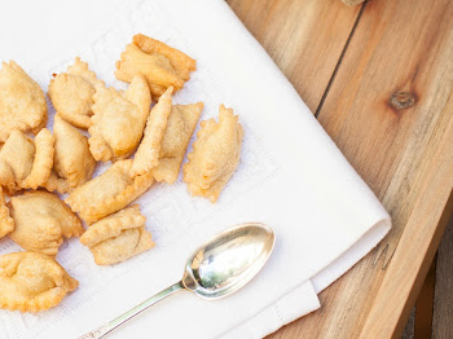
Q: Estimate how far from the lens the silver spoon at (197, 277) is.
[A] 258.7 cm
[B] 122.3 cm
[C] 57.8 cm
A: C
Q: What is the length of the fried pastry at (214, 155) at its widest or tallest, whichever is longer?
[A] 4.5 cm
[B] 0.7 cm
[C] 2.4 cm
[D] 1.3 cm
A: A
